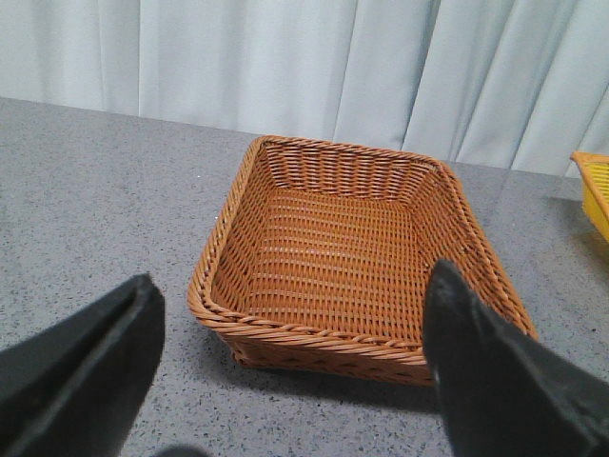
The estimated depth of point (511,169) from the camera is 783 mm.
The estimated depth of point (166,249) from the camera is 460 mm.
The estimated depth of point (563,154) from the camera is 773 mm.
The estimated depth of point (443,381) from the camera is 101 mm.
